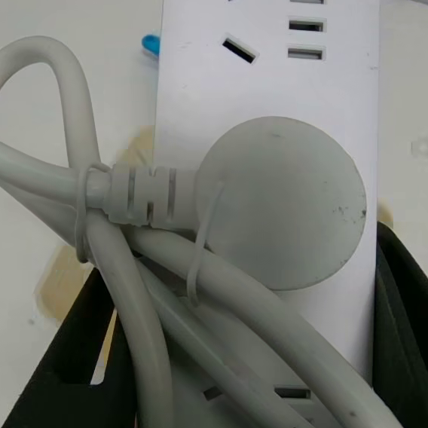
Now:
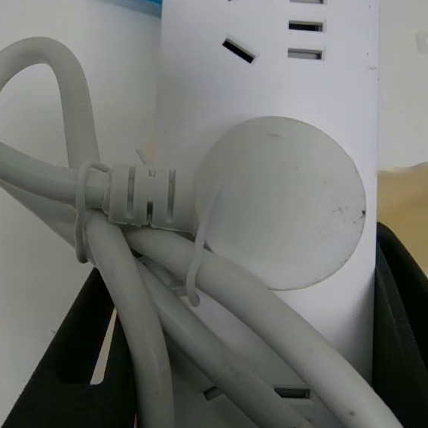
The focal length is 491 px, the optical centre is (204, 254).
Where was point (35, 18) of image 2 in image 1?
[90, 71]
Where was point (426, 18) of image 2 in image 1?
[424, 128]
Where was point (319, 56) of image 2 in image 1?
moved
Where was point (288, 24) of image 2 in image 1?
moved
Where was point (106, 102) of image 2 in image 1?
[129, 143]
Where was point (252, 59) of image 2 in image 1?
moved
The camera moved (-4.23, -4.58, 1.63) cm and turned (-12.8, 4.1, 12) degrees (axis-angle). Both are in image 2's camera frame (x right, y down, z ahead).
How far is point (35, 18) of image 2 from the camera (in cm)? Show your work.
In image 1: (90, 71)
Lens distortion: small
Corrected for the turn = (90, 71) rotated by (12.8, -4.1, -12) degrees = (-17, -36)
Shift in y = -36 - 18 = -54 px
Pixels from centre = -36 - 254 = -290 px
Depth = (focal length × move down - pixels from centre × move ahead) / shift = (491 × (-4.58) - (-290) × 1.63) / (-54) = (-2248.78 - (-472.7)) / (-54) = -1776.08 / (-54) = 32.9 cm
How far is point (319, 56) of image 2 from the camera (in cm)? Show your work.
In image 1: it moved, so can't triangulate
Depth ≈ 11.3 cm
